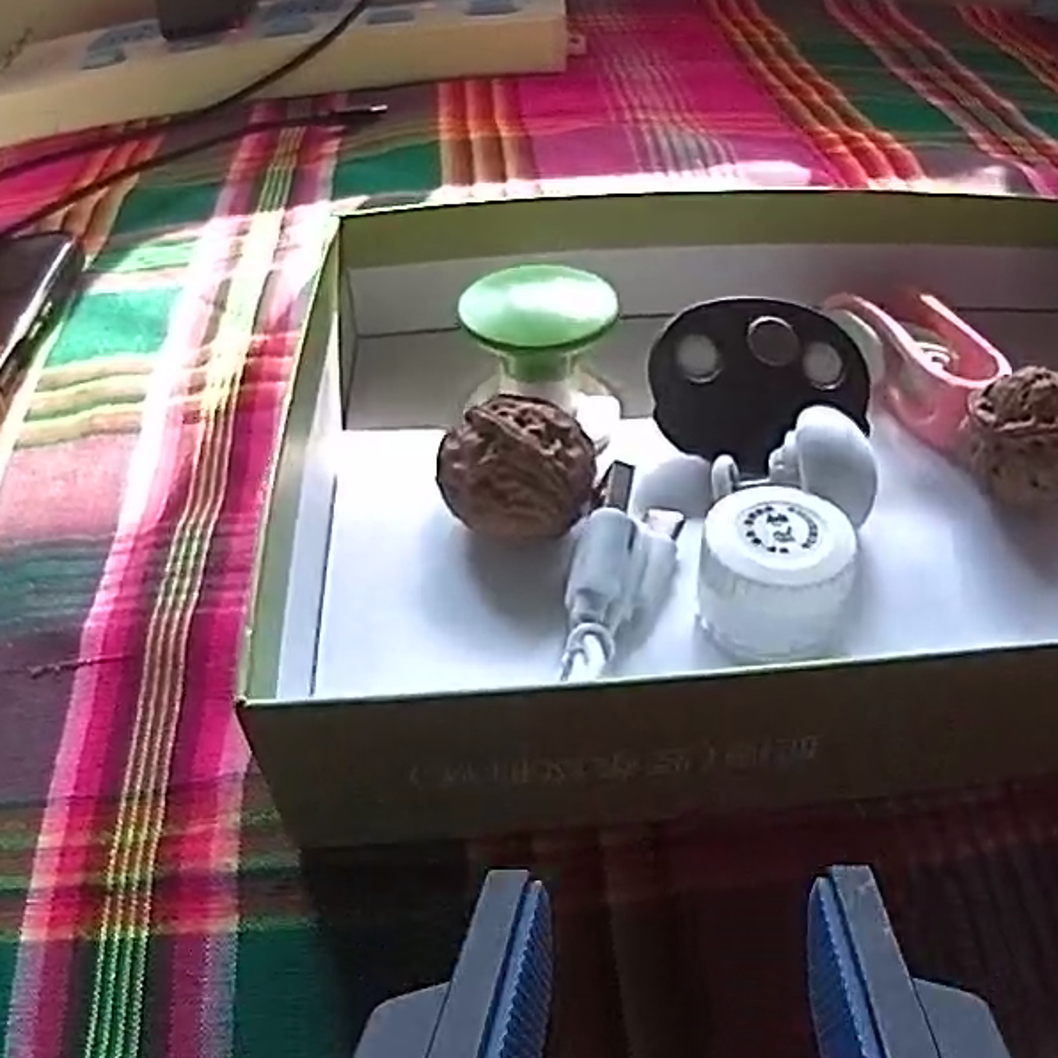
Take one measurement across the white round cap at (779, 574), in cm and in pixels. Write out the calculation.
Physical span ≈ 2.6 cm
Opposite edges: (700, 568), (854, 580)
Span in pixels = √((854 − 700)² + (580 − 568)²) = 154 px
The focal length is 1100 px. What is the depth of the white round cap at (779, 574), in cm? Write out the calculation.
Depth = focal length × physical span / span in pixels = 1100 × 2.6 / 154 = 18.6 cm
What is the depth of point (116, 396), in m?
0.241
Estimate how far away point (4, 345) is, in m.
0.238
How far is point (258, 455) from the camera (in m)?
0.228
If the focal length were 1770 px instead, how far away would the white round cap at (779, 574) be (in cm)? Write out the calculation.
Depth = focal length × physical span / span in pixels = 1770 × 2.6 / 154 = 29.9 cm
